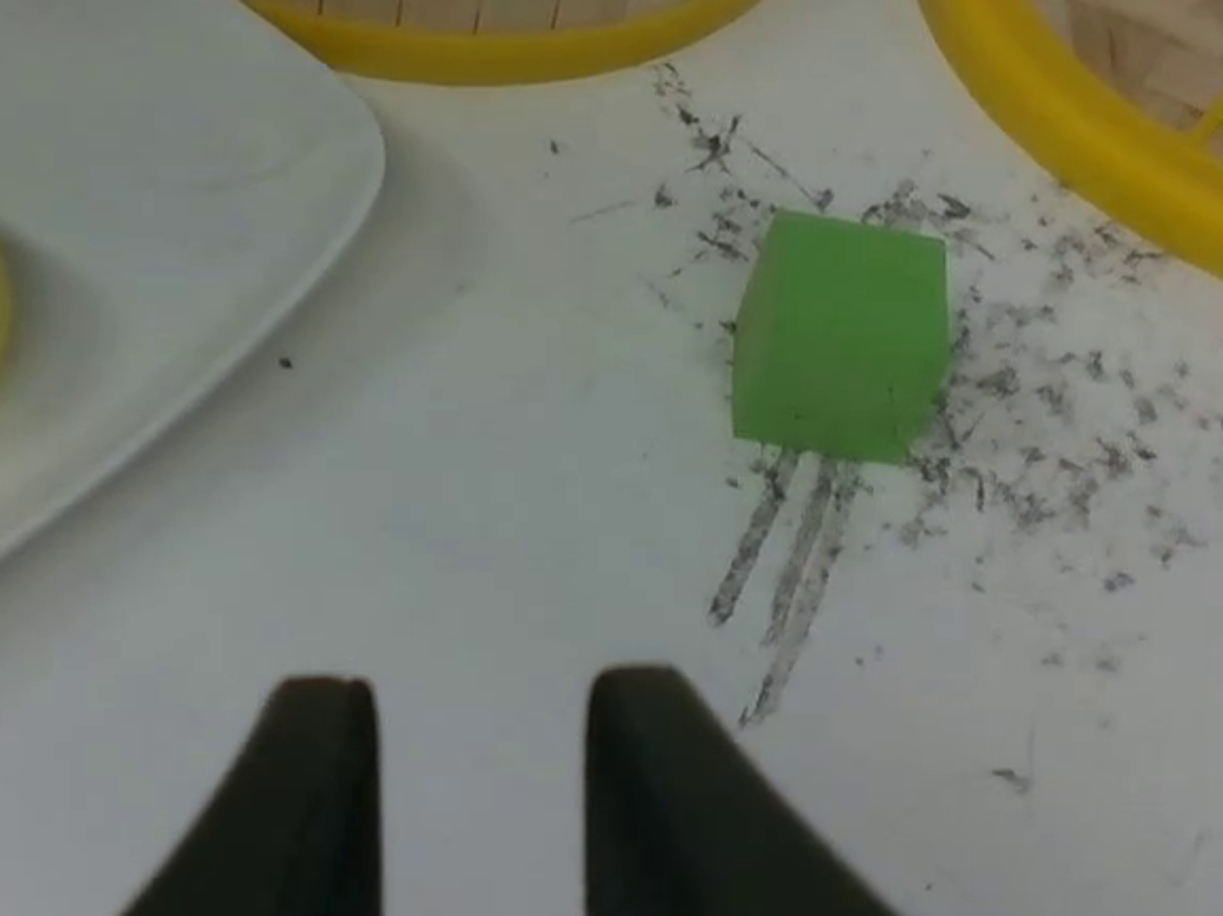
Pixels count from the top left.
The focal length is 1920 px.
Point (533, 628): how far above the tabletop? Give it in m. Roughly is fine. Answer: Relative to the tabletop, the height of point (533, 628) is 0.00 metres.
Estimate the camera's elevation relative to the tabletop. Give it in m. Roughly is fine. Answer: The lens's height over the tabletop is 0.31 metres.
